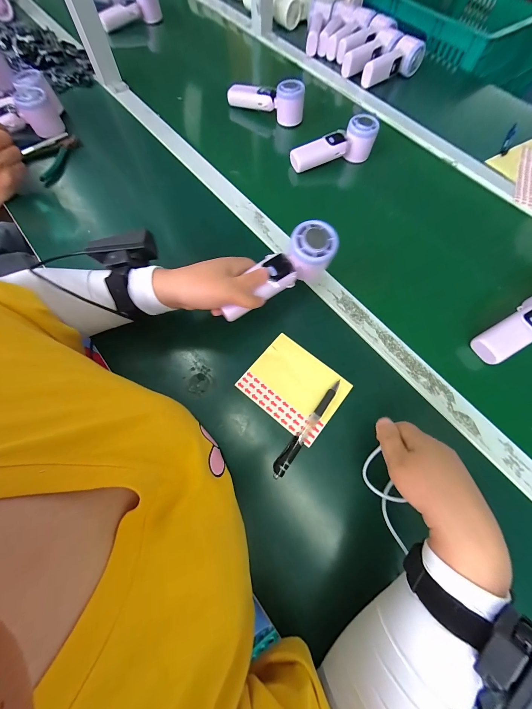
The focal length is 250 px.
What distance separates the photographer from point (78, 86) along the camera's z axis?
57.0 cm

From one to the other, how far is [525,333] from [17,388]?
1.790 feet

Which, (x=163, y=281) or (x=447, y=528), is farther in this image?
(x=163, y=281)

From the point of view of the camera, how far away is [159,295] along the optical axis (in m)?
0.28

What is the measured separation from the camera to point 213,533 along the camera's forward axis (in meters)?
0.20

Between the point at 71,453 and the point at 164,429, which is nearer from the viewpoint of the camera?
the point at 71,453

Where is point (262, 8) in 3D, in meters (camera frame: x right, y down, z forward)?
(-0.008, -0.887, 0.646)

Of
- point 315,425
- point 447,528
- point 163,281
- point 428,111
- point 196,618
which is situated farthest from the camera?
point 428,111

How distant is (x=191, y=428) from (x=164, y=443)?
0.04 m

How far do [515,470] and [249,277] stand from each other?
39.4 centimetres

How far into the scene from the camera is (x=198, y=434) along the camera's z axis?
0.832ft

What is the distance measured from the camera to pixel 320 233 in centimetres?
30.6

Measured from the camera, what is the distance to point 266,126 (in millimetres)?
579

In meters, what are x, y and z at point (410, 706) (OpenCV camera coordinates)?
(0.093, 0.226, 0.162)

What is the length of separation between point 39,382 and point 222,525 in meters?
0.18

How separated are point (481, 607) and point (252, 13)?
115.9 cm

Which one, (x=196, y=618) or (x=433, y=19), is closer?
(x=196, y=618)

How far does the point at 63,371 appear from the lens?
8.17 inches

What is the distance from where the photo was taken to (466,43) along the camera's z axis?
64.3 cm

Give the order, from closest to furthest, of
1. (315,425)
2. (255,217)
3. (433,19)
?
1. (315,425)
2. (255,217)
3. (433,19)

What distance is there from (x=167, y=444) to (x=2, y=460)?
0.10m

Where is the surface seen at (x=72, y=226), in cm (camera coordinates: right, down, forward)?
(-32.6, -21.5, 42.5)

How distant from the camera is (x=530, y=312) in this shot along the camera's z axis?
35.2 centimetres
